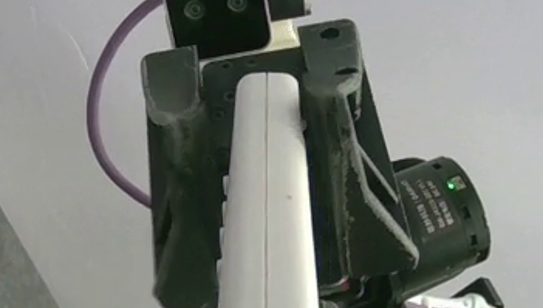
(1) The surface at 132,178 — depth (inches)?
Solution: 33 inches
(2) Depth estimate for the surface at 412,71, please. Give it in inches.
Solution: 32 inches
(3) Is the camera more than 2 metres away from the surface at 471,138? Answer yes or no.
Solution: no
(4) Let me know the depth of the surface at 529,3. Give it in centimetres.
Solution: 81 centimetres
